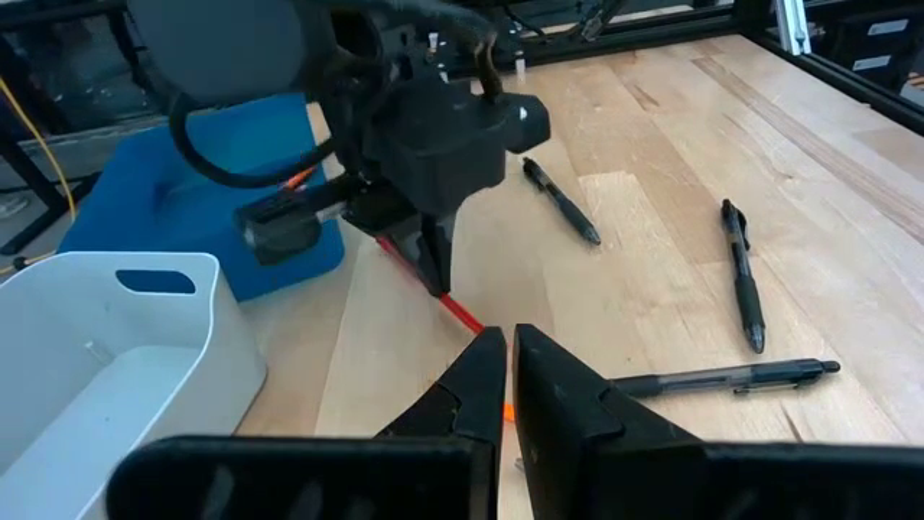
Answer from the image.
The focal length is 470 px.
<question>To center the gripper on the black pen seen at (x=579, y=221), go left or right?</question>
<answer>Pretty sure it's right.</answer>
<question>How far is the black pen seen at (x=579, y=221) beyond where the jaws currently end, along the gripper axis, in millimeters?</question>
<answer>The black pen seen at (x=579, y=221): 243 millimeters.</answer>
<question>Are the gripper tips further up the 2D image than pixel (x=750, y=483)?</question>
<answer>Yes.</answer>
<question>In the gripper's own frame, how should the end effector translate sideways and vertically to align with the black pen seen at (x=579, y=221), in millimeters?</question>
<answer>Move the gripper 74 millimeters right and 34 millimeters down.</answer>
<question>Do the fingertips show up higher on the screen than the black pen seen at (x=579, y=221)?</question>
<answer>No.</answer>
